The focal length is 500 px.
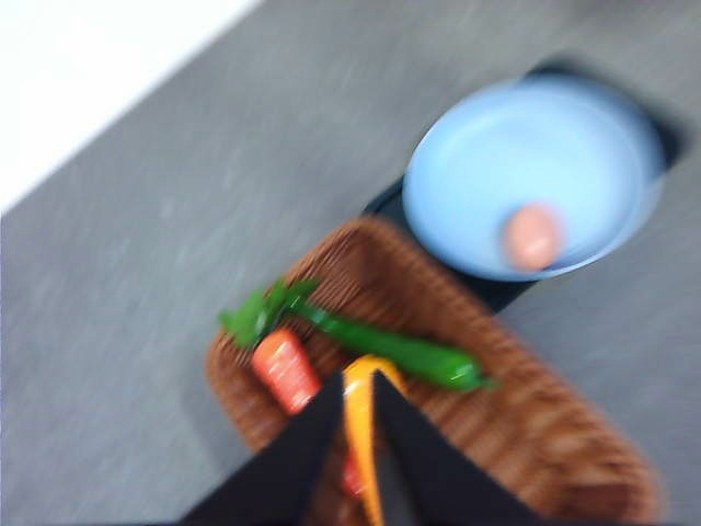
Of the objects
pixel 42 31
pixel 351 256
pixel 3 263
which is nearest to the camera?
pixel 351 256

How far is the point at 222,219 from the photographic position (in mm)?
550

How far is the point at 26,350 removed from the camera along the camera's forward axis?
0.567 metres

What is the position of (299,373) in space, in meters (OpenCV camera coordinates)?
(-0.050, 0.085, 0.383)

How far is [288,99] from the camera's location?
1.937 feet

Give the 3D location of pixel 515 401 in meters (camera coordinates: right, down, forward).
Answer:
(0.112, 0.103, 0.370)

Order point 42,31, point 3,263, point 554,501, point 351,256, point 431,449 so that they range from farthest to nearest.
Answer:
1. point 3,263
2. point 42,31
3. point 351,256
4. point 554,501
5. point 431,449

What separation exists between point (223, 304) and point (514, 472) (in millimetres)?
310

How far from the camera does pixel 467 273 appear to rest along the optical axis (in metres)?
0.437

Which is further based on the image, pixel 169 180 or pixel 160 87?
pixel 160 87

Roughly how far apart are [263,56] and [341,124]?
17.1 centimetres

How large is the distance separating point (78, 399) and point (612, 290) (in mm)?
521

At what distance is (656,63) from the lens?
46.3 centimetres

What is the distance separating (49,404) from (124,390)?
9.4 cm

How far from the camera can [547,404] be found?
344 mm

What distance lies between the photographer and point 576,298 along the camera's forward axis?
0.405 meters

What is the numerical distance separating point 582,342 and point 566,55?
29.0 cm

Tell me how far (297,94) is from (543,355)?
0.401 metres

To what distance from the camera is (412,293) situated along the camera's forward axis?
41.5 centimetres

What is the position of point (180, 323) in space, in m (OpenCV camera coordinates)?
(-0.190, 0.063, 0.514)

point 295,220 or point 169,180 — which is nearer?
point 295,220

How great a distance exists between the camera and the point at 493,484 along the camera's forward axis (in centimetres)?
7.6

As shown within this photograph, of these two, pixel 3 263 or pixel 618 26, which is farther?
pixel 3 263
